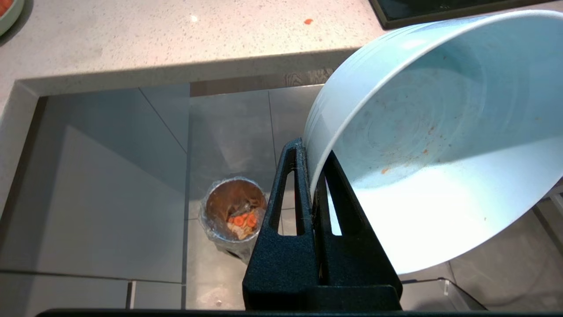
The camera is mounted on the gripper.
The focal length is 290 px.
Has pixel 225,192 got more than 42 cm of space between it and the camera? Yep.
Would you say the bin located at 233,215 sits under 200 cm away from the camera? Yep.
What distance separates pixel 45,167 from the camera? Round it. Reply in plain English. Estimated at 43 cm.
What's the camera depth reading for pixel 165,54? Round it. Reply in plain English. Estimated at 40 cm.
